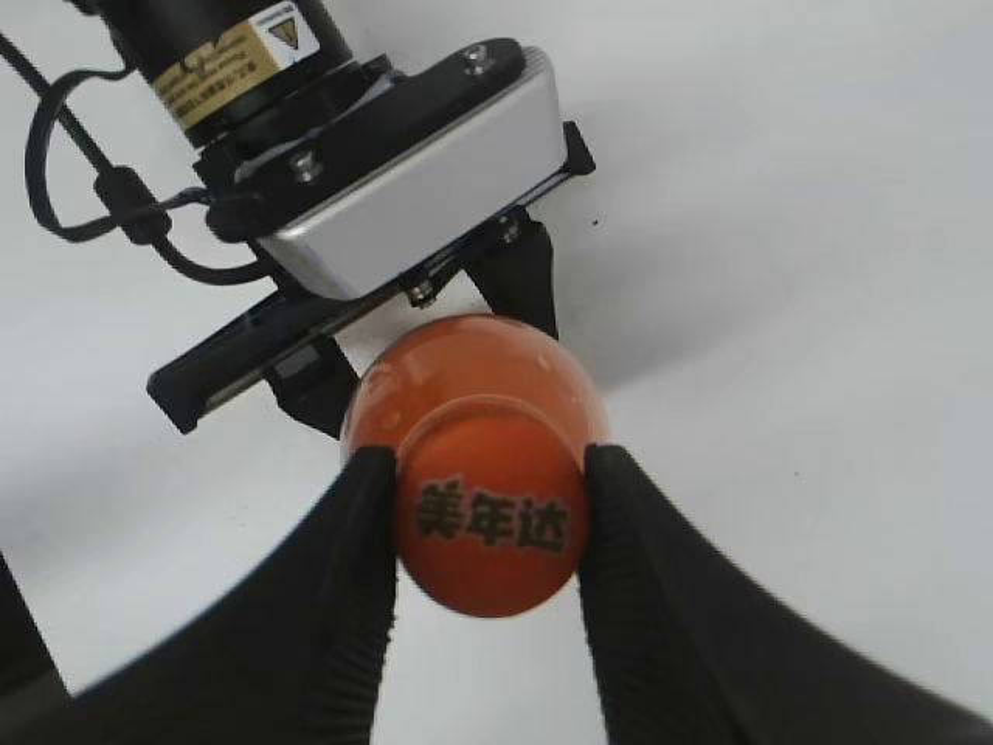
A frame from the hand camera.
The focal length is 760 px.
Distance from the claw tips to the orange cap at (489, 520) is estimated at 18 mm.
